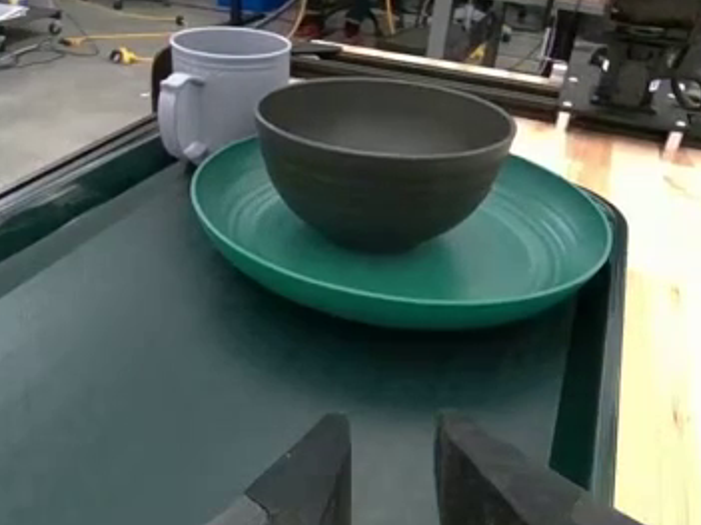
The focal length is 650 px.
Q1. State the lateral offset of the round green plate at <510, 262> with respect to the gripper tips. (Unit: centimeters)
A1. 9.4 cm right

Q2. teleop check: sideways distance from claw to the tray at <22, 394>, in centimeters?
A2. 15.0 cm left

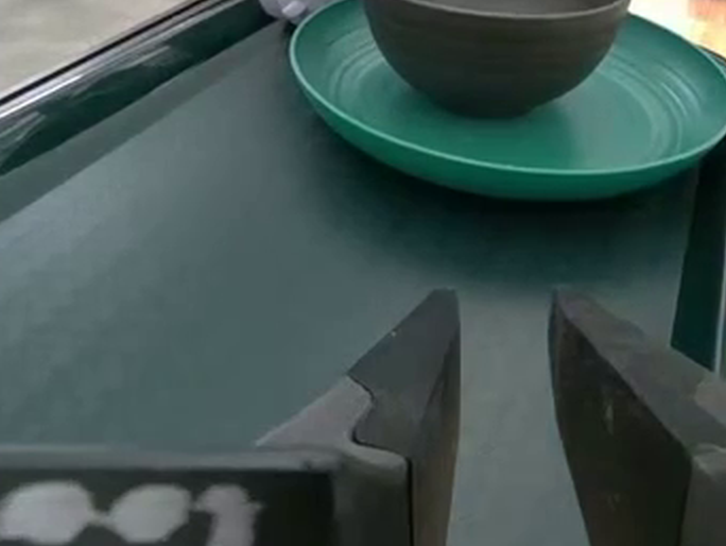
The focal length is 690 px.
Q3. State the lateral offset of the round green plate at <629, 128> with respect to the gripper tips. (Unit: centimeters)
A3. 9.4 cm right

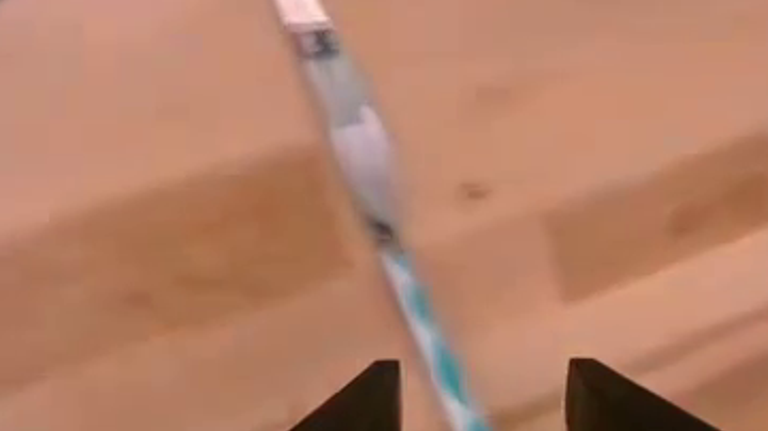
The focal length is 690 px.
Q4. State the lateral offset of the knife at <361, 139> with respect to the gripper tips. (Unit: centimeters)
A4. 3.4 cm left

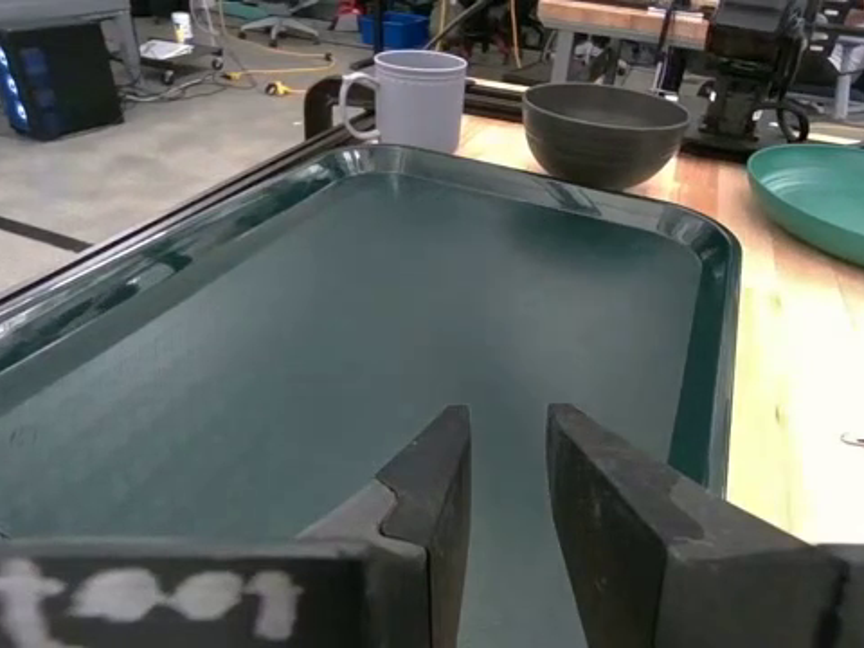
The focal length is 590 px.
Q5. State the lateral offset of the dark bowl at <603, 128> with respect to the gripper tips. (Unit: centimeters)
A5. 10.6 cm right

